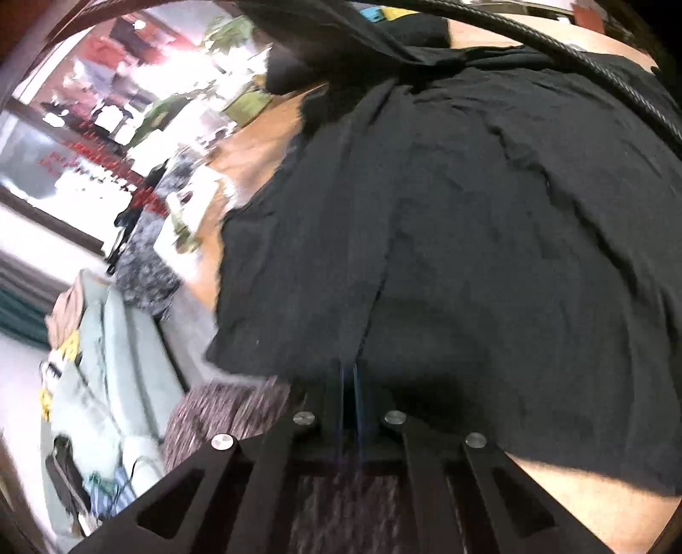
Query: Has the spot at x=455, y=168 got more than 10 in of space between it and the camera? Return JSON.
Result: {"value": false}
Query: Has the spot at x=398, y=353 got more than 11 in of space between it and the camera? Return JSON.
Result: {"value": false}
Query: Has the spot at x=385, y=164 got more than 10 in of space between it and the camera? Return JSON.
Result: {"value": false}
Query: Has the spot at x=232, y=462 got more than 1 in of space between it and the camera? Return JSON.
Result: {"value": true}
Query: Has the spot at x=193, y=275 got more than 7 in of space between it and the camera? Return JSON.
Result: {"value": true}
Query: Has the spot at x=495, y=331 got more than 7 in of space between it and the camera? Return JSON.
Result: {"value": false}
